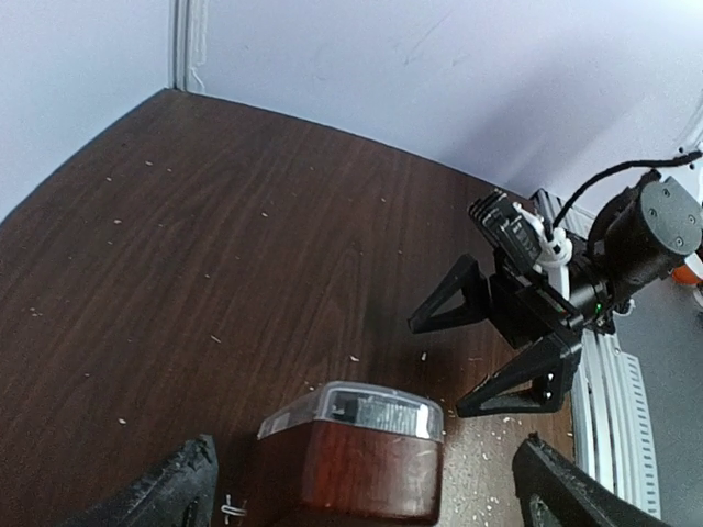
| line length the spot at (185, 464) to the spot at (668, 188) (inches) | 11.7 |
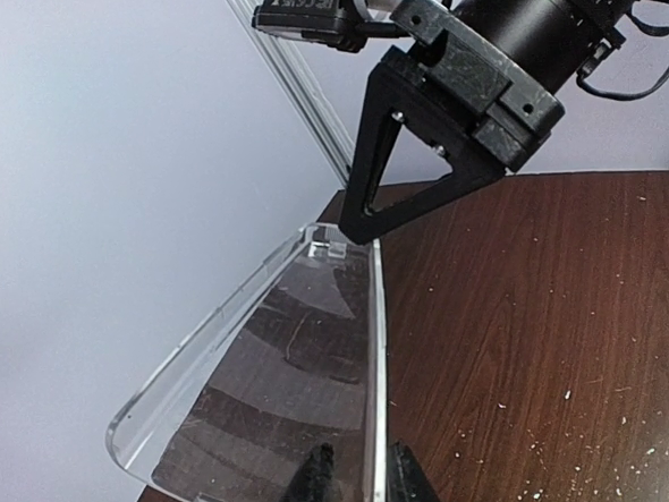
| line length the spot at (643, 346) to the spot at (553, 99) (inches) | 13.4 |
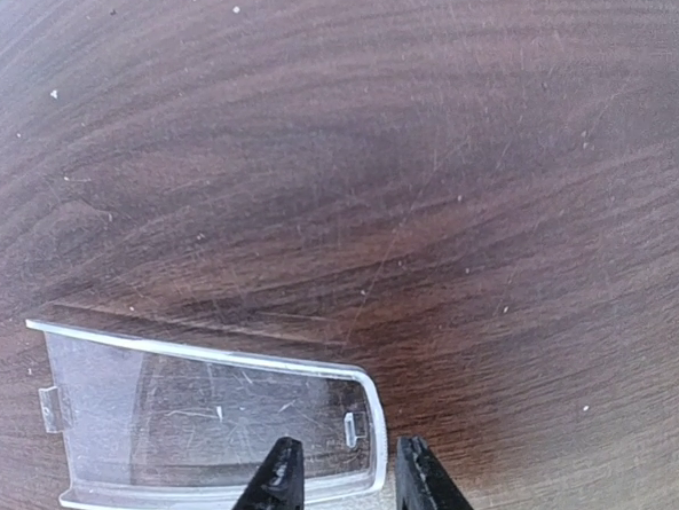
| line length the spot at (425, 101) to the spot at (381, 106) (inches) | 0.6 |
